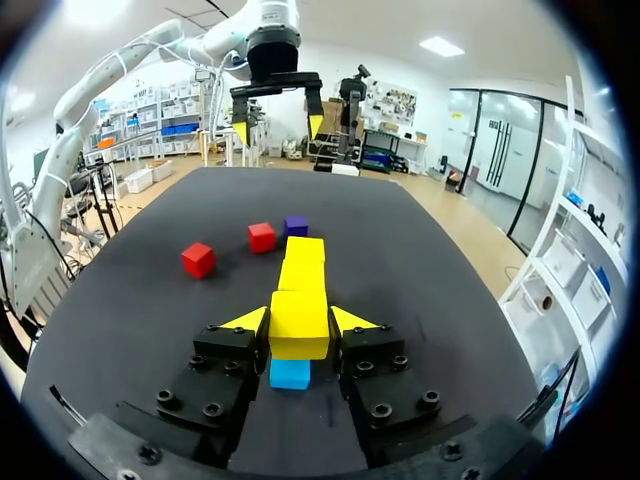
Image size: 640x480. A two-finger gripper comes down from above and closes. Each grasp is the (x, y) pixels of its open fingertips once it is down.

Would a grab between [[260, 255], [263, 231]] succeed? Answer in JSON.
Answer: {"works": true}

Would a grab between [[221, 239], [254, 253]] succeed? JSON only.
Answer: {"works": false, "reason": "slips"}

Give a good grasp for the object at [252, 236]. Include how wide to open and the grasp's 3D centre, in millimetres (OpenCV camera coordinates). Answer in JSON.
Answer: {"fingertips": [[243, 246], [278, 239]], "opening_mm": 53, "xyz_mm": [-66, 13, 303]}

